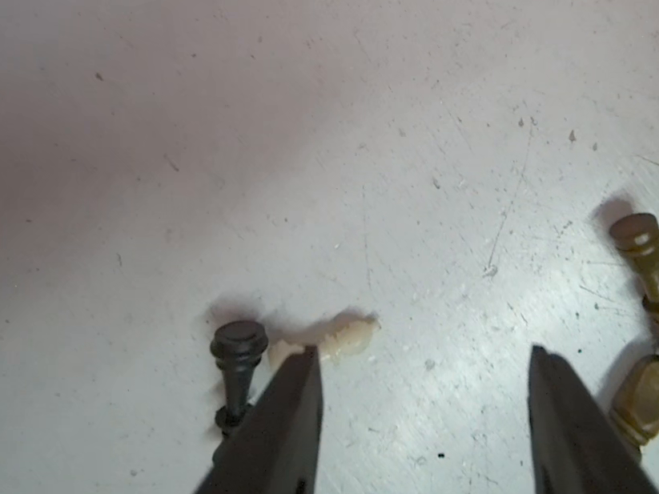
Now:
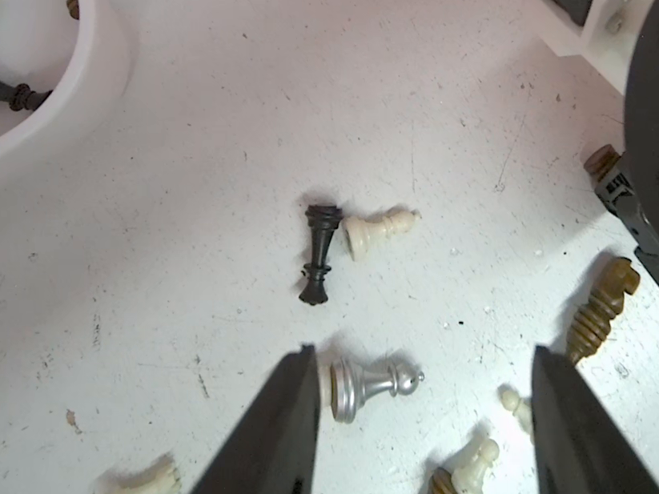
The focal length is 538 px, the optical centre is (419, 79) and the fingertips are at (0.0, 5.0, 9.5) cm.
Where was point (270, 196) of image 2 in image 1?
[162, 314]
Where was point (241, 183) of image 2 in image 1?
[117, 300]
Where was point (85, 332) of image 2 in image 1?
out of view
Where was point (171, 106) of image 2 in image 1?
out of view
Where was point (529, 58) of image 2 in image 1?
[531, 81]
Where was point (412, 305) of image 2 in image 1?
[374, 440]
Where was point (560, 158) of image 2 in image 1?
[574, 222]
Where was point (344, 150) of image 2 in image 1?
[266, 239]
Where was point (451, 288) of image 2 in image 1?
[426, 412]
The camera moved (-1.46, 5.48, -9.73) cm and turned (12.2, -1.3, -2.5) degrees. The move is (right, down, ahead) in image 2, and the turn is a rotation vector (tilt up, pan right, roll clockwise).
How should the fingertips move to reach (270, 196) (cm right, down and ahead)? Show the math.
Match in image 1: (162, 314)
Lens distortion: small
Corrected for the turn = (162, 314) rotated by (-12.2, 1.3, 2.5) degrees = (132, 450)
Disparity in y = 450 − 196 = 254 px
Pixels from centre = 450 − 79 = 371 px
Depth = (focal length × move down − pixels from centre × move ahead) ÷ disparity = (538 × 5.48 − 371 × (-9.73)) ÷ 254 = (2948.24 − (-3609.83)) ÷ 254 = 6558.07 ÷ 254 = 25.8 cm
Right of the camera ≈ -7.2 cm
Down from the camera ≈ 5.3 cm
From the fingertips = (right, down, depth) − fingertips = (-7.2, 5.3, 25.8) − (0.0, 5.0, 9.5) = (-7.2, 0.3, 16.3) cm
Is that point where the fingertips would close? no
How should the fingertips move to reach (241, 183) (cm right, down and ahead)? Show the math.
Match in image 1: (117, 300)
Lens distortion: small
Corrected for the turn = (117, 300) rotated by (-12.2, 1.3, 2.5) degrees = (85, 429)
Disparity in y = 429 − 183 = 246 px
Pixels from centre = 429 − 79 = 350 px
Depth = (focal length × move down − pixels from centre × move ahead) ÷ disparity = (538 × 5.48 − 350 × (-9.73)) ÷ 246 = (2948.24 − (-3405.5)) ÷ 246 = 6353.74 ÷ 246 = 25.8 cm
Right of the camera ≈ -8.6 cm
Down from the camera ≈ 4.7 cm
From the fingertips = (right, down, depth) − fingertips = (-8.6, 4.7, 25.8) − (0.0, 5.0, 9.5) = (-8.6, -0.3, 16.3) cm
Is that point where the fingertips would close? no
